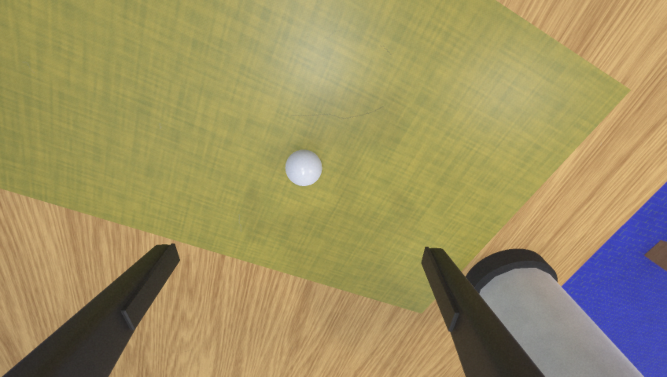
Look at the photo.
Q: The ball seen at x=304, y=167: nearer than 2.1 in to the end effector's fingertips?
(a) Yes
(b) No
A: (b) No
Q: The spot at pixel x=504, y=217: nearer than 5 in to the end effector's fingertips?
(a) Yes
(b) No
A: (b) No
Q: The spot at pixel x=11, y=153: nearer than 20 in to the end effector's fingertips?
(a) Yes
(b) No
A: (a) Yes
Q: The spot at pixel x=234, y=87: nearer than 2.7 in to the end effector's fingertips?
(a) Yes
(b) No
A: (b) No
